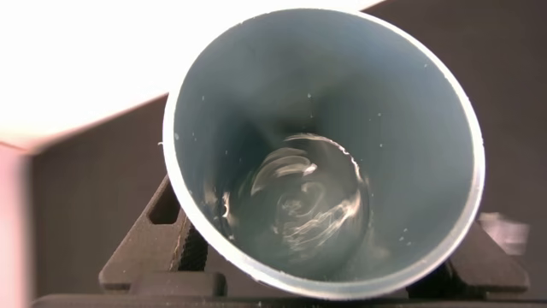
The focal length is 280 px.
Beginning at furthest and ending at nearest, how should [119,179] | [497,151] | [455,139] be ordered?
1. [119,179]
2. [497,151]
3. [455,139]

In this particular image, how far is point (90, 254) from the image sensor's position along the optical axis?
30.9cm

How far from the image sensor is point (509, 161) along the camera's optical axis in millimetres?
257

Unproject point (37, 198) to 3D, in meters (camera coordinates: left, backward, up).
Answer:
(0.297, -0.351, -0.058)

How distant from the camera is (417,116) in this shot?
3.27 inches

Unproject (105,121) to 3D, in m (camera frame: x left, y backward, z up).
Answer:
(0.220, -0.371, 0.043)

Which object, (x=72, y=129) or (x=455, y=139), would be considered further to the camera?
(x=72, y=129)

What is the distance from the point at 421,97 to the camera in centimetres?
7.9

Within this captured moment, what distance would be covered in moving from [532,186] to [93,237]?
1.477ft

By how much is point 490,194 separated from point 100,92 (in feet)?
1.424

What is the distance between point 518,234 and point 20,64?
1.644ft

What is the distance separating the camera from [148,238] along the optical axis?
76mm

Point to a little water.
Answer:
(303,210)

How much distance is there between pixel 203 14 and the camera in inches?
11.45

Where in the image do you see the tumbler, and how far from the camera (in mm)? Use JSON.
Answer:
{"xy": [402, 111], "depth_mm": 88}

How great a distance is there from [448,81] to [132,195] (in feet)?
1.096

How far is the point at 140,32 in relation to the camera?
0.288 m

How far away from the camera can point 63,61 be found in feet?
0.956

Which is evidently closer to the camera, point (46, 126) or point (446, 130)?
point (446, 130)
